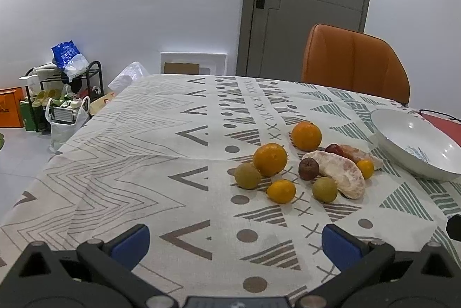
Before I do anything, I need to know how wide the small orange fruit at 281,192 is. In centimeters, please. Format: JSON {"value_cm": 3.0}
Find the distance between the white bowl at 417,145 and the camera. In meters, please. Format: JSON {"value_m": 0.403}
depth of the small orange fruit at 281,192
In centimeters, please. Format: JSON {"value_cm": 25.6}
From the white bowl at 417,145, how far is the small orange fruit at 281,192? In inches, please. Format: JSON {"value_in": 13.2}
